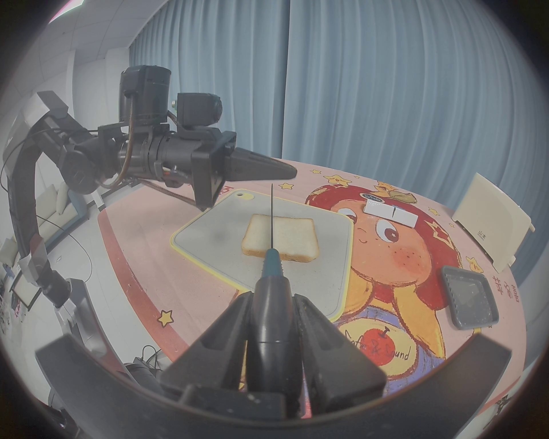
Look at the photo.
Next: depth of the point at (322,177) minus depth of the knife near (272,265). In cm, please. Digits only.
Answer: 33.1
The pale cutting board near (212,240) vs the point at (172,183), which is nearer the lens?
Answer: point at (172,183)
Is distance camera to the point at (279,123) smaller than 40 cm? Reply YES or NO.
Answer: NO
Guess how far the point at (156,307) is from the lens. In cm, please. Digits only.
Answer: 12.0
What's the camera depth reading for the point at (370,123) (cm)? Digits only.
Answer: 66.8
By how much does the camera's distance to the point at (301,210) exceed its distance to the point at (237,159) (cm)? Digits only.
Answer: 13.1
How much is the distance from the point at (237,159) to the knife near (272,265) (cm)? Digits only.
Answer: 10.5
Measure how far the pale cutting board near (212,240) and the point at (279,123) are from each other. In cm, please. Digits only.
Answer: 99.3
